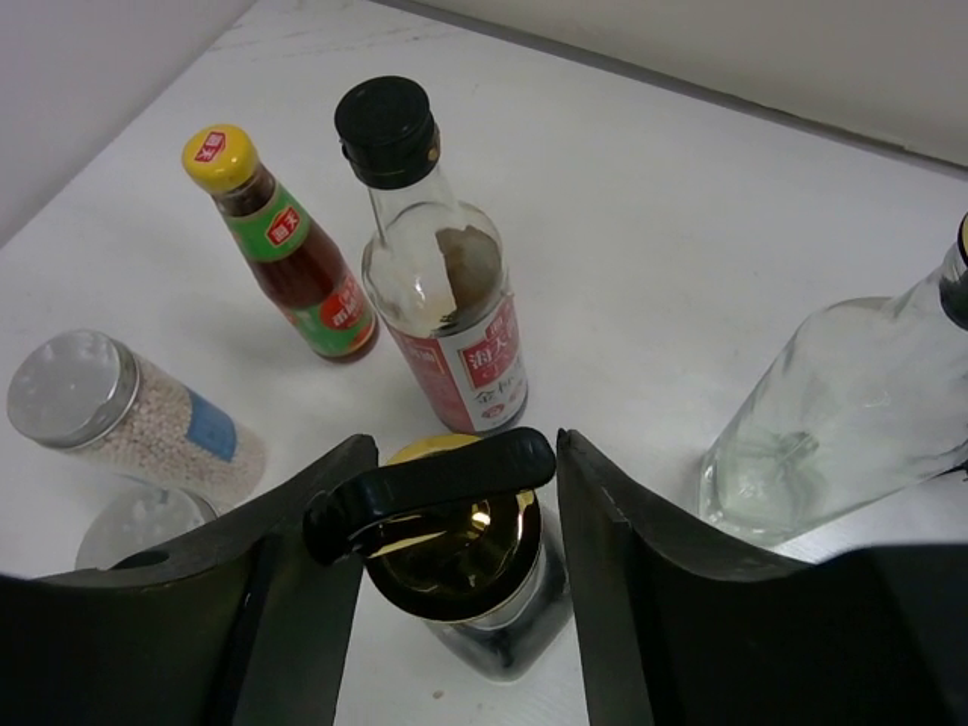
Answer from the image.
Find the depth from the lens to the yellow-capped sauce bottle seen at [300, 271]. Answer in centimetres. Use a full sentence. The distance from the camera to the yellow-capped sauce bottle seen at [300, 271] is 33.6 cm.
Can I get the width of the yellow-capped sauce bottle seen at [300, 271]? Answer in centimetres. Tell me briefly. The yellow-capped sauce bottle seen at [300, 271] measures 4.4 cm across.
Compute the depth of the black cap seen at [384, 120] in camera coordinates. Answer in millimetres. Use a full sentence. The black cap seen at [384, 120] appears at a camera distance of 186 mm.
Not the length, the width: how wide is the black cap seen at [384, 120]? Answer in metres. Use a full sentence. A grasp on the black cap seen at [384, 120] requires a jaw opening of about 0.030 m.
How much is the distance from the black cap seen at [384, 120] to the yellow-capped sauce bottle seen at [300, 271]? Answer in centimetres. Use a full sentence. The real-world distance between the black cap seen at [384, 120] and the yellow-capped sauce bottle seen at [300, 271] is approximately 16.8 cm.
